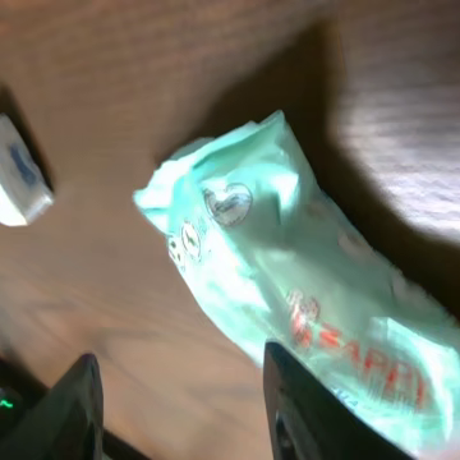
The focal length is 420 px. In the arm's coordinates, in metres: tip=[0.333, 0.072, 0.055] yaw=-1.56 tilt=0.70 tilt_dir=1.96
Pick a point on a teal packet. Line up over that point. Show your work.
Teal packet: pixel (291, 281)
Where the gripper would land: (303, 228)
Gap right in the image ≈ 0.011 m (measured parallel to the ground, though from here the point appears left of the landing spot)
Gap up in the image ≈ 0.011 m (measured parallel to the ground, though from here the point appears below the landing spot)
Image right, in the arm's axes = (cos(yaw), sin(yaw)) = (cos(-1.56), sin(-1.56)) = (0.011, -1.000)
Image up, in the arm's axes = (-sin(yaw), cos(yaw)) = (1.000, 0.011)
Move = gap right × image right + gap up × image up = 0.011 × (0.011, -1.000) + 0.011 × (1.000, 0.011) = (0.011, -0.011) m
Target = tip + move = (0.333, 0.072) + (0.011, -0.011) = (0.344, 0.061) m
Distance to move = √(0.011² + (-0.011)²) = 0.016 m
Lined up to begin with (within 0.02 m)? 0.016 < 0.02, so yes
